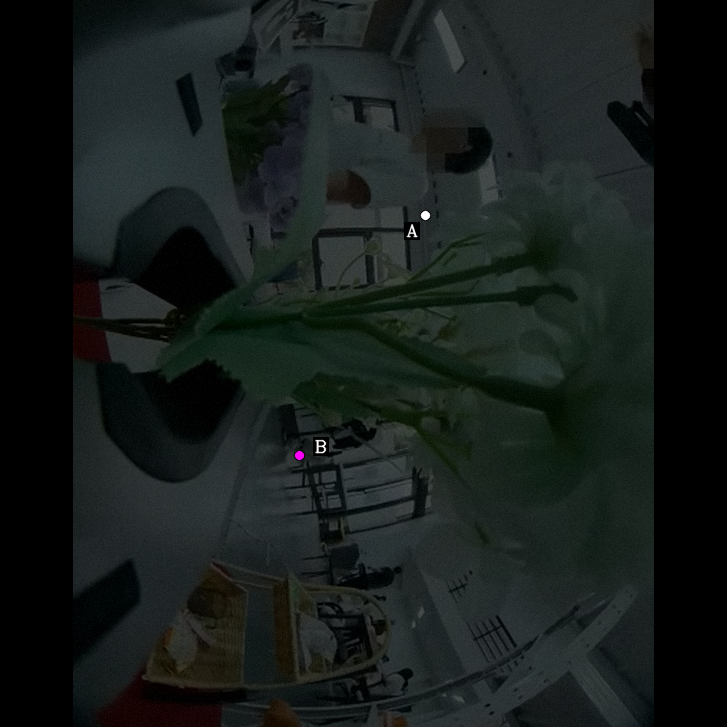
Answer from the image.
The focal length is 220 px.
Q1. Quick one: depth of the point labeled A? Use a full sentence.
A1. The estimated depth of the point labeled A from the camera is 9.3 ft.

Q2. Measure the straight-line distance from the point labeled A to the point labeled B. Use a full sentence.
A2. In the real scene, the point labeled A and the point labeled B are separated by 14.4 ft, point to point.

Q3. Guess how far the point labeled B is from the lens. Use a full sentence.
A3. The point labeled B appears at a camera distance of 11.3 ft.

